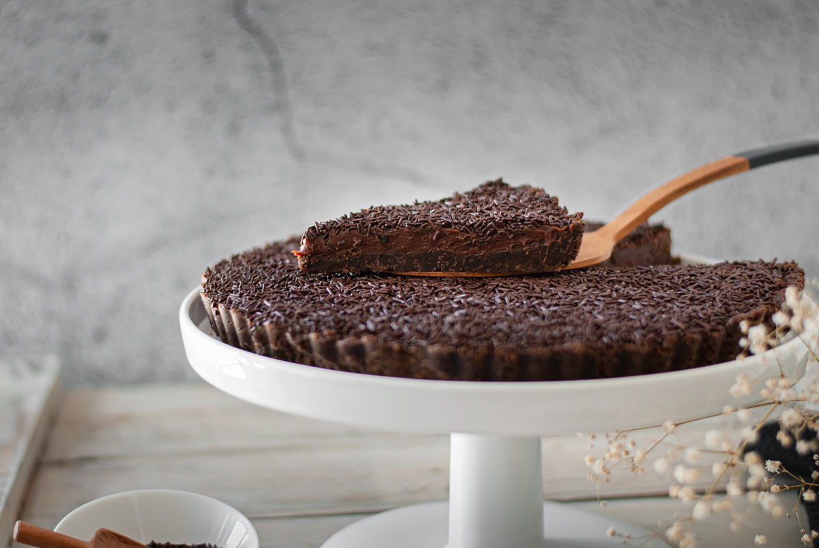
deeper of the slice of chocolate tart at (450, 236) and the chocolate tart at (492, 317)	the slice of chocolate tart
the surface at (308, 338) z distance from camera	33.0 cm
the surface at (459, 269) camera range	40.3 cm
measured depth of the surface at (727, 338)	33.2 cm
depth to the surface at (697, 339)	32.2 cm
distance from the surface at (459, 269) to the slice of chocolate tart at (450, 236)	1.6 cm
